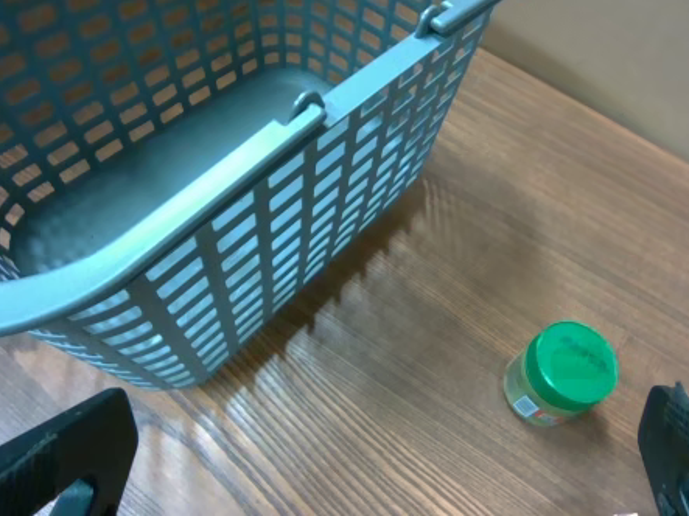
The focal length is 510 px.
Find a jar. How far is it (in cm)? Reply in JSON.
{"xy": [560, 378], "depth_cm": 37.7}
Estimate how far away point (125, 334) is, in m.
0.252
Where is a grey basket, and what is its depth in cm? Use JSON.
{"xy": [168, 112], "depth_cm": 54.4}
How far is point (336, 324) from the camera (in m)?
0.468
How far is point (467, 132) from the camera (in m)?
0.625
